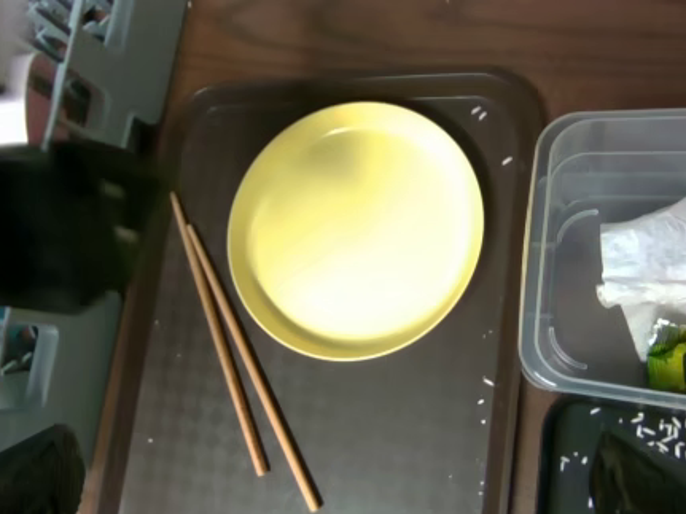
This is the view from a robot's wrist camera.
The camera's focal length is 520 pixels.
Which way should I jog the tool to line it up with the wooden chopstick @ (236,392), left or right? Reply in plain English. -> Pretty sure it's left.
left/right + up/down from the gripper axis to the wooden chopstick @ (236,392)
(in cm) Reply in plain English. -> You'd move 7.1 cm to the left and 16.2 cm down.
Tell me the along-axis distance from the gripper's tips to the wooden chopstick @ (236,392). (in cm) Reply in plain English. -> It's 24.5 cm.
